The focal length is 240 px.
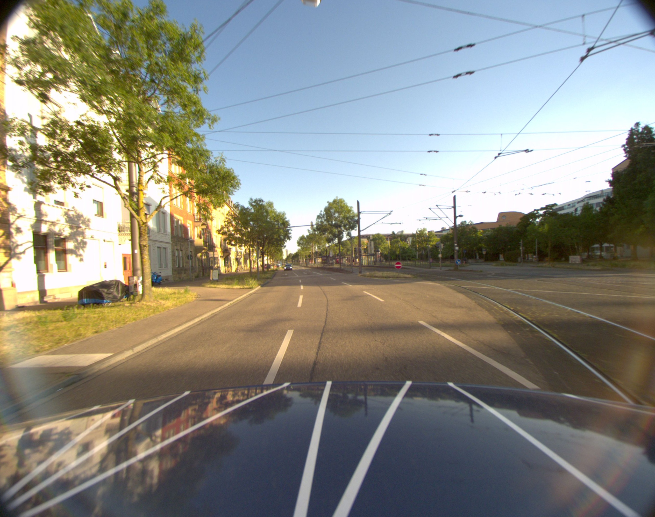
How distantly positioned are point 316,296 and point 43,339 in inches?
338

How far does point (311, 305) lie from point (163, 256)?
21.7m

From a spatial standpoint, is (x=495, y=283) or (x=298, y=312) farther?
(x=495, y=283)

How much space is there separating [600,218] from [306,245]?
173 feet

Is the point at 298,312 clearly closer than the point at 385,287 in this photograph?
Yes

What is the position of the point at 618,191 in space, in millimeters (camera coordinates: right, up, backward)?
(32530, 7509, -26274)

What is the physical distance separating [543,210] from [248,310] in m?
52.3

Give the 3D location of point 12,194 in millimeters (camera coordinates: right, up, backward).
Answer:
(-13847, 2804, -10545)

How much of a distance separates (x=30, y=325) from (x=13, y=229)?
21.4ft

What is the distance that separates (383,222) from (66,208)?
25803mm

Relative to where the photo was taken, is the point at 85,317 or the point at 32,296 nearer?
the point at 85,317

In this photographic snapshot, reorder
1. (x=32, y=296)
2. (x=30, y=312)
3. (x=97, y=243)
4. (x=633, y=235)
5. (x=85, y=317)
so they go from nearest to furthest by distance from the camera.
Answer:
(x=85, y=317), (x=30, y=312), (x=32, y=296), (x=97, y=243), (x=633, y=235)

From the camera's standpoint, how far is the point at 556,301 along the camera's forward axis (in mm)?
7426

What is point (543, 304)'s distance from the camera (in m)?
7.11

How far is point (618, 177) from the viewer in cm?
2936

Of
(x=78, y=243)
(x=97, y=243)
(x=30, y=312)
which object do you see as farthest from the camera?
(x=97, y=243)

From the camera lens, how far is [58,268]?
12821mm

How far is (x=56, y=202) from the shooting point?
42.0ft

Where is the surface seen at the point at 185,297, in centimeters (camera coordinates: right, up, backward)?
(-729, -198, -1212)

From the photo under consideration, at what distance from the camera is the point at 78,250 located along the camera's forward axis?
13706mm

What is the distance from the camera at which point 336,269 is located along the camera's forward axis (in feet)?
118

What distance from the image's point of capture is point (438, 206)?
1033 inches

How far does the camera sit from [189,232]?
31.0m
